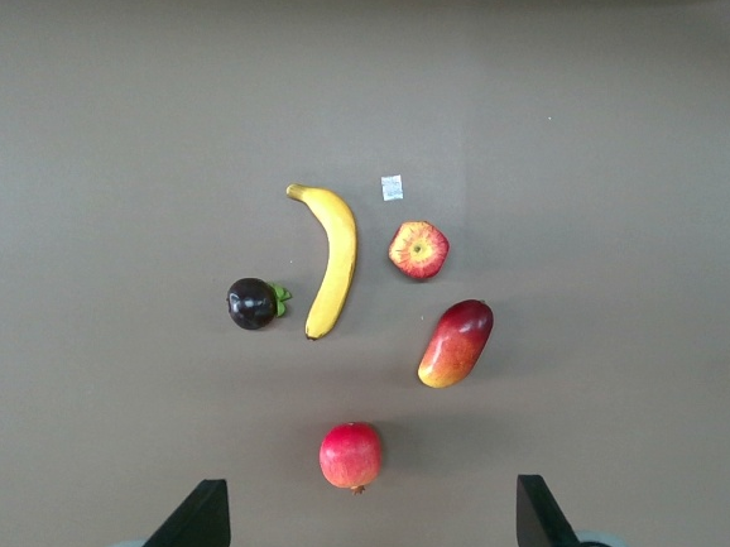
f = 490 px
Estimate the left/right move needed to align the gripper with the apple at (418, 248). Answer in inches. 0.9 inches right
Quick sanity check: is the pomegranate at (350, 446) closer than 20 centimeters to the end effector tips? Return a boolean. false
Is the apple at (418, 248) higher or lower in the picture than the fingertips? higher
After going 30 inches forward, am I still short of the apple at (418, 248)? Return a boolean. false
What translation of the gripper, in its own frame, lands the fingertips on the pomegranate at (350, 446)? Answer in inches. 2.3 inches left; 5.7 inches down; 16.2 inches forward
